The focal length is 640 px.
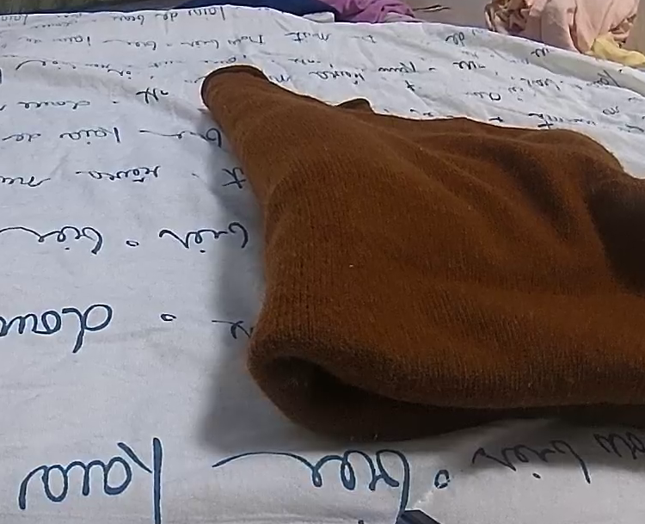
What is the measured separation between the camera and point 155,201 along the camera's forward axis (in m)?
0.282

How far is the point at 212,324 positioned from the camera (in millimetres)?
202

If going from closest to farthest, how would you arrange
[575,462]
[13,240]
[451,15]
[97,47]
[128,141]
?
[575,462]
[13,240]
[128,141]
[97,47]
[451,15]

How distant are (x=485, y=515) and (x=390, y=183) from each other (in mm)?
105

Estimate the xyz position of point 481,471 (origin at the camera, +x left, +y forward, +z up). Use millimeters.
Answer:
(-45, 164, -54)

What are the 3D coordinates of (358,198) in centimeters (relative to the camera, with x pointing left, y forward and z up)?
(-1.1, 19.2, 1.9)

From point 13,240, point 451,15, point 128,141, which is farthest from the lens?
point 451,15

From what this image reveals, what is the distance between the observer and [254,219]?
276 millimetres

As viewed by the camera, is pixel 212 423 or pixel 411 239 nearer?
pixel 212 423

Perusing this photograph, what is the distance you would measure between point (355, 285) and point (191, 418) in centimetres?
5.5

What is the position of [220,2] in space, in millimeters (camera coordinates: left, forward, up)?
(173, 1155, 504)

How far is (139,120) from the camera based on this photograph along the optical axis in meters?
0.382

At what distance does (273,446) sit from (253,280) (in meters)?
0.085

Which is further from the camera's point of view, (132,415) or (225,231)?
(225,231)

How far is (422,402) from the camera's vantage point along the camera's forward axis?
15.3 centimetres

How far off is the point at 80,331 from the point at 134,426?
4.8 cm

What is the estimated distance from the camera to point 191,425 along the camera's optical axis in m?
0.159

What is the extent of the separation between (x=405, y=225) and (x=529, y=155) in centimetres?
11.0

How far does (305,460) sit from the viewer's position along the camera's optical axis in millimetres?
153

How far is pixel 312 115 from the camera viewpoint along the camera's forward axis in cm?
26.0

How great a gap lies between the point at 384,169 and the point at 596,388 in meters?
0.096

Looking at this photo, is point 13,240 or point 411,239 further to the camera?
point 13,240

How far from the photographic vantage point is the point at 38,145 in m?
0.336
